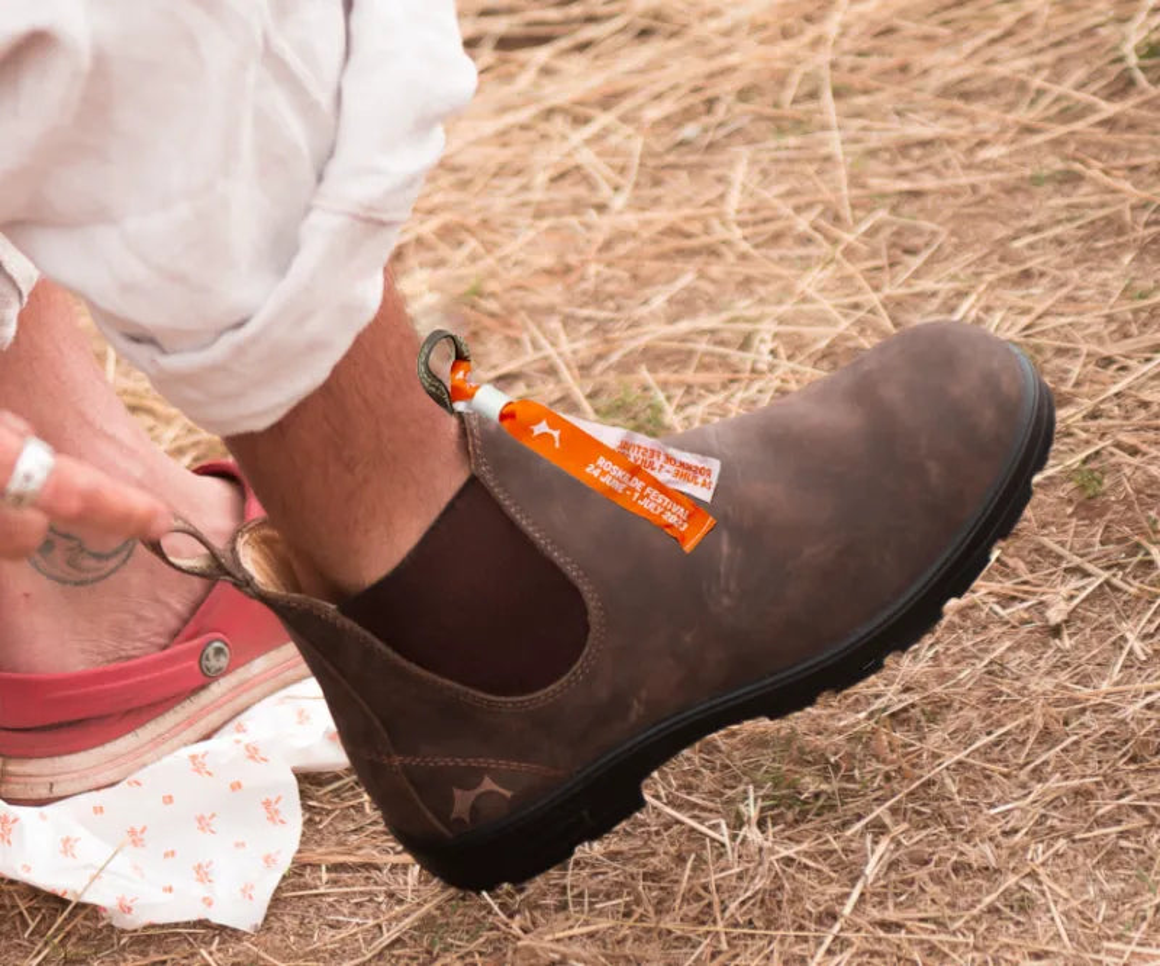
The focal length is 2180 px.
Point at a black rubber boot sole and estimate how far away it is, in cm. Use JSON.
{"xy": [764, 696], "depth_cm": 80.8}
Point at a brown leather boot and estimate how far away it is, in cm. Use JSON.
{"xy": [648, 625], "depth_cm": 78.3}
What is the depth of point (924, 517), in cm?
81.2
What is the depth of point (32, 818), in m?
0.88
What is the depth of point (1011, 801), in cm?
81.1
